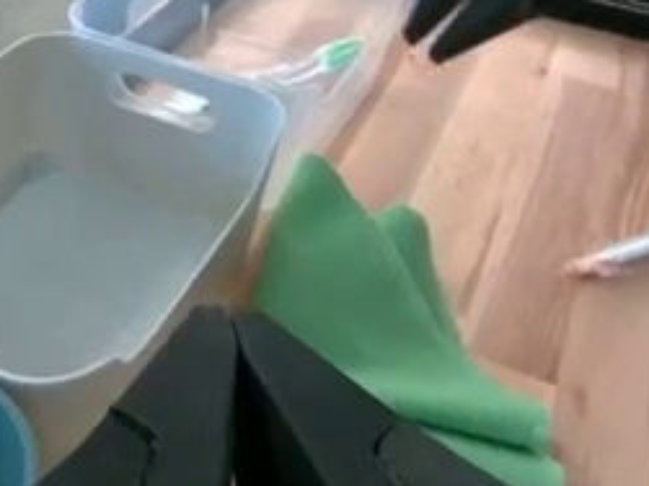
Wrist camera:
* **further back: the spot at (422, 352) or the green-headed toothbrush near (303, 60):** the green-headed toothbrush near (303, 60)
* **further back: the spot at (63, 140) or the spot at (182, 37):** the spot at (182, 37)
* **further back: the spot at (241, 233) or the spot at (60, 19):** the spot at (60, 19)
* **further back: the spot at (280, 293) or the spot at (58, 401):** the spot at (280, 293)
